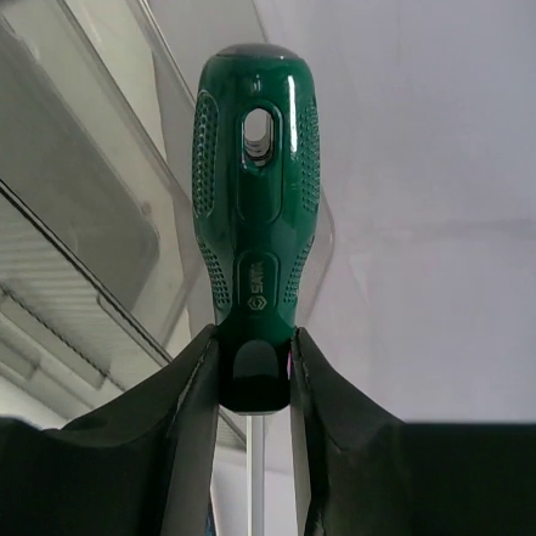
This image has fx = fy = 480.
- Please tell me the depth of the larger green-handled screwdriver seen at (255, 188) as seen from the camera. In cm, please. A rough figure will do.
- Maybe 11 cm.
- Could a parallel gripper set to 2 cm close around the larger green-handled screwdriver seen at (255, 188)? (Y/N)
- N
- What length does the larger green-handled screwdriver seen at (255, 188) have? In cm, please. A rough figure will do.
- Roughly 9 cm at its longest.
